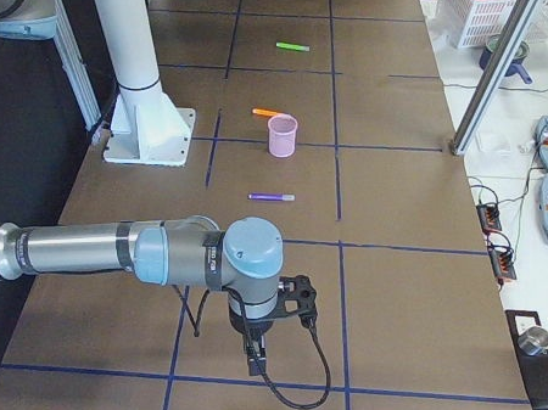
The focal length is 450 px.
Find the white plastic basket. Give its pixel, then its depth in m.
(474, 1), 1.798 m
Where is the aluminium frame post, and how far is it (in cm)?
(459, 145), 141.1 cm
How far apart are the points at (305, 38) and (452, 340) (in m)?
1.356
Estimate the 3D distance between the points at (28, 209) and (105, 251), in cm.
71.8
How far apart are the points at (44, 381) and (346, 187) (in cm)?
95.7
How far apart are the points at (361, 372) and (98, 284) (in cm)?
69.1
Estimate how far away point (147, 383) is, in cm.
101.4
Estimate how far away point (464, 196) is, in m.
1.342
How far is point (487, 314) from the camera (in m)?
1.116
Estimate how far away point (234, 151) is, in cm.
144.8
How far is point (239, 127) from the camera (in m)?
1.516
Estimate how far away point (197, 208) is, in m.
1.311
